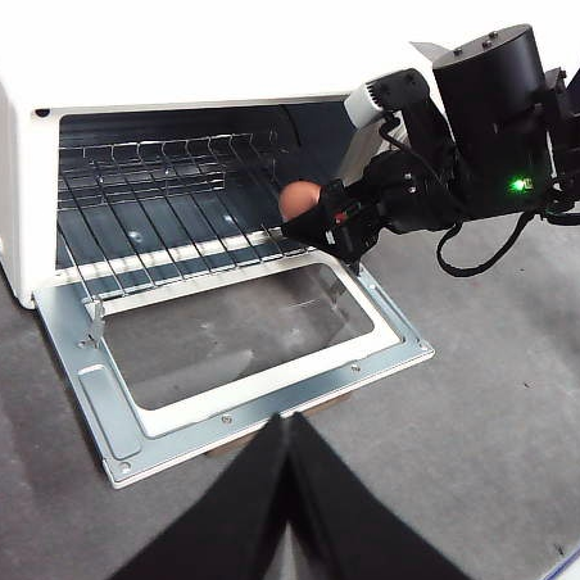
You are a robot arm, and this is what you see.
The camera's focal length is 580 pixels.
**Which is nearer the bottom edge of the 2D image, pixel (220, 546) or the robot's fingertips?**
Pixel (220, 546) is nearer the bottom of the 2D image than the robot's fingertips.

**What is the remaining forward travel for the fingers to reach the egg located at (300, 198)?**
Roughly 0.403 metres ahead of the tips.

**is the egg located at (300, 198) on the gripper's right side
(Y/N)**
Y

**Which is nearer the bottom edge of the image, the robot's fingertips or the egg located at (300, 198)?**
The robot's fingertips are closer to the bottom edge than the egg located at (300, 198).

